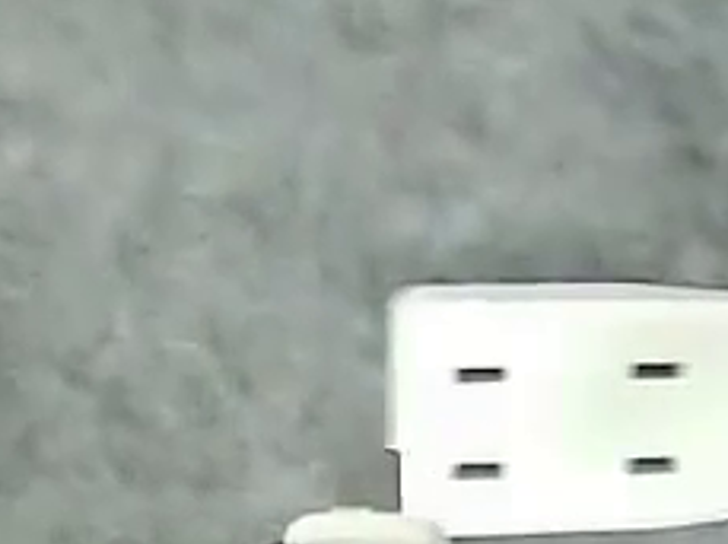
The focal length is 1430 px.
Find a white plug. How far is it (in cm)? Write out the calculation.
Location: (551, 408)
Edge pixels: (610, 284), (610, 529)
Span in pixels = 529 - 284 = 245 px
Actual span ~ 3.1 cm
Distance = focal length * actual span / span in pixels = 1430 * 3.1 / 245 = 18.1 cm
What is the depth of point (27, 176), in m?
0.196
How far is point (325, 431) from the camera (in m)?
0.201
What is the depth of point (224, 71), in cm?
19.4
